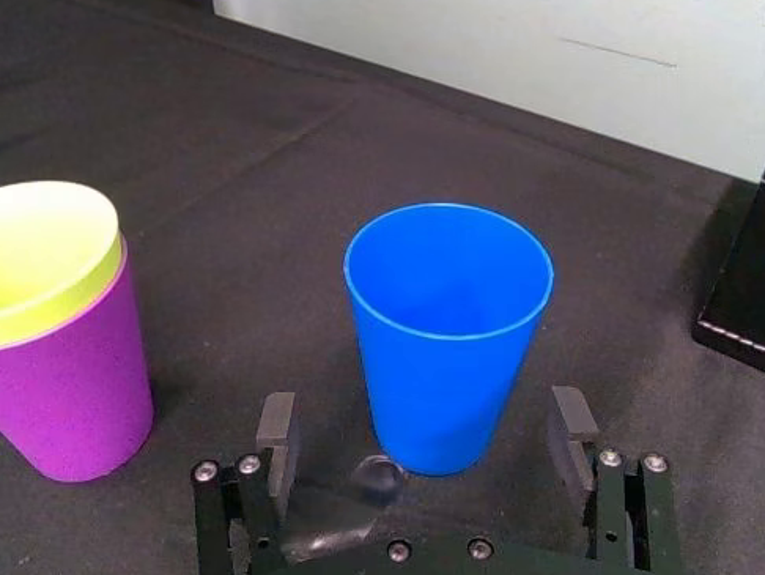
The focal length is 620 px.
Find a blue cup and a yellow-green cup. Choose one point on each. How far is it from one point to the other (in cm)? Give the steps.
Blue cup: at (449, 281), depth ≈ 23.0 cm
Yellow-green cup: at (8, 262), depth ≈ 20.7 cm
Difference in the image plane ≈ 15.1 cm
Depth difference = 23.0 - 20.7 = 2.3 cm
Straight-line distance = √(difference in the image plane² + depth difference²) = √(15.1² + 2.3²) = 15.3 cm
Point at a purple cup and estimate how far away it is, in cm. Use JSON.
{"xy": [65, 393], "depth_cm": 18.3}
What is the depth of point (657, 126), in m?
0.650
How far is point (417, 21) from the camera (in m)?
0.780
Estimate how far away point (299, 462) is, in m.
0.225
